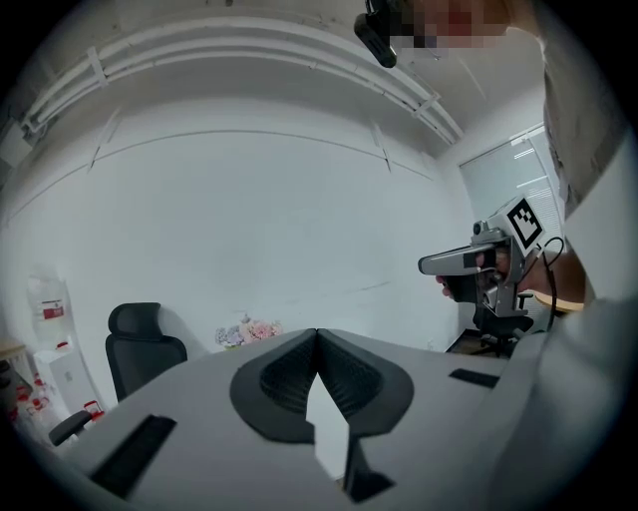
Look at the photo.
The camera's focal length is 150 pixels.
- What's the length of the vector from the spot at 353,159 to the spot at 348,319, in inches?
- Just about 45.9 inches.
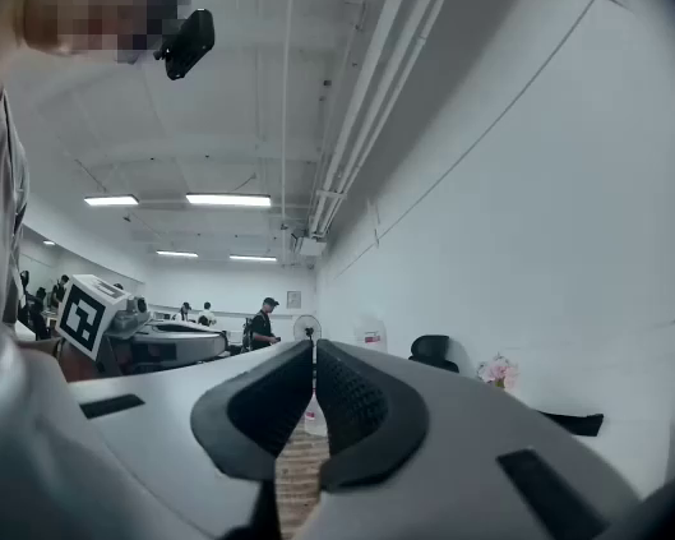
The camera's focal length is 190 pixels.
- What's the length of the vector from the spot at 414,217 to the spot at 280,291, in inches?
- Just about 185.8 inches.
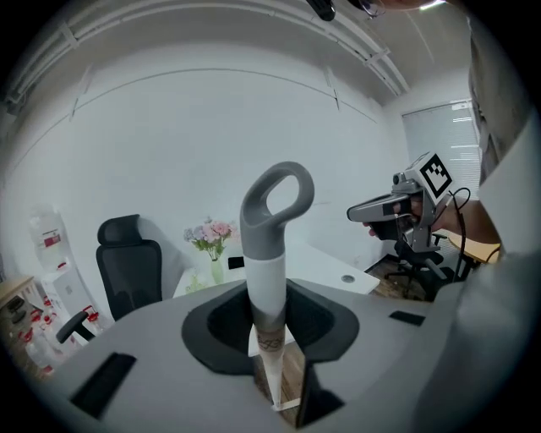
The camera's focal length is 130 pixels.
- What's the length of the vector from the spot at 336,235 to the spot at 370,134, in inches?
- Just about 55.2 inches.
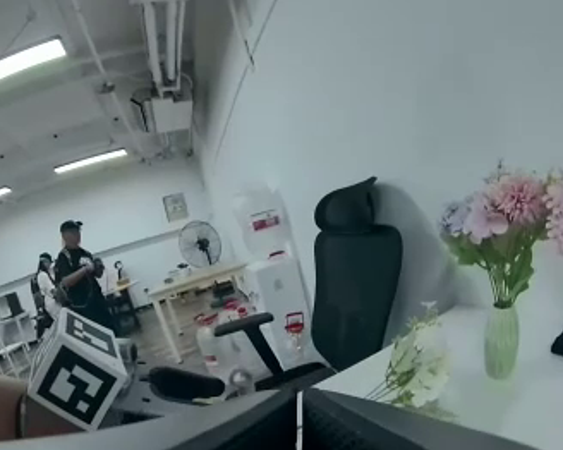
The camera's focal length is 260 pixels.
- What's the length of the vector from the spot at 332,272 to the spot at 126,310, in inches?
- Just about 174.7 inches.
